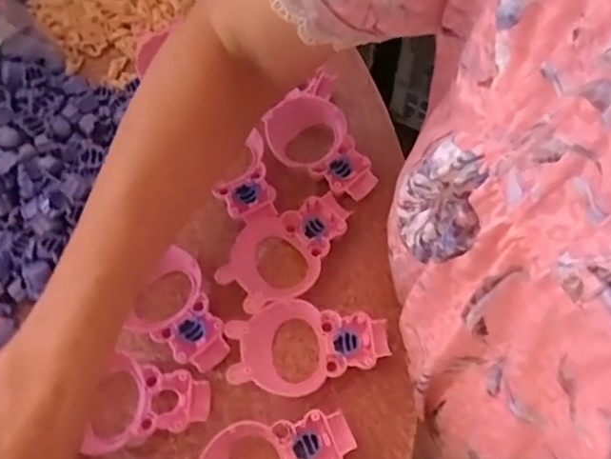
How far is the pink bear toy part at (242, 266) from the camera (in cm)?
39.5
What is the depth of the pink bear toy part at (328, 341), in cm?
36.9
